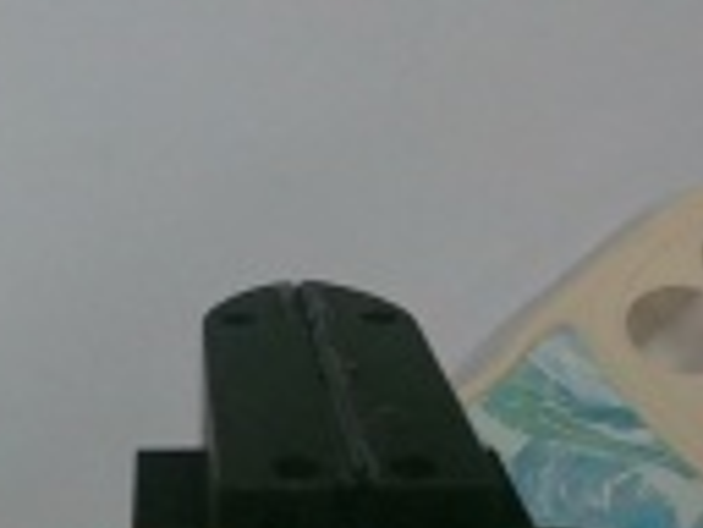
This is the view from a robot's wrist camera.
[INFO] camera proximity the spot at pixel (46, 398) vs the spot at pixel (403, 19): the spot at pixel (46, 398)
[INFO] depth of the spot at pixel (178, 156): 0.25m
[INFO] depth at the spot at pixel (200, 189): 0.24m
[INFO] the spot at pixel (178, 525)–the spot at pixel (392, 96) distance: 0.19m
